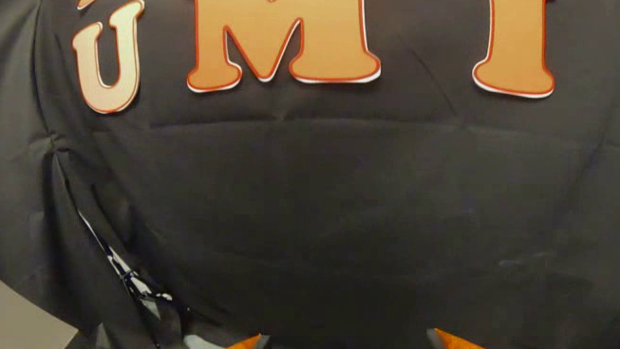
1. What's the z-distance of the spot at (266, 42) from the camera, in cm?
49.8 cm
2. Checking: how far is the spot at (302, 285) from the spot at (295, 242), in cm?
14.9 cm
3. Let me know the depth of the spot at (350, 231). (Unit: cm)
60.3 cm
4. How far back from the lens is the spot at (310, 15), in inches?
18.4 in
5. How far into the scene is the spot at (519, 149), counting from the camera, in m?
0.465 m
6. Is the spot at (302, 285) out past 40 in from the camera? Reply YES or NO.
NO
